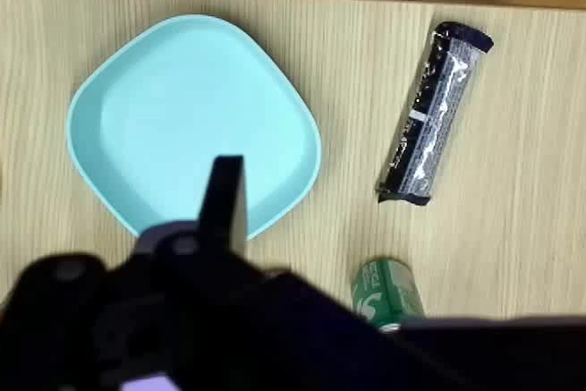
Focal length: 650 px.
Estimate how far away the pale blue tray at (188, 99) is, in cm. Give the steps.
True size ≈ 18.3 cm
Opposite edges: (108, 207), (278, 69)
Size in the image = √((278 - 108)² + (207 - 69)²) = 219 px
Depth = focal length × true size / size in the image = 650 × 18.3 / 219 = 54.3 cm
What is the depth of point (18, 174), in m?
0.573
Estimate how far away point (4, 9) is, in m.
0.537
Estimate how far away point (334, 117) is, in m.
0.549
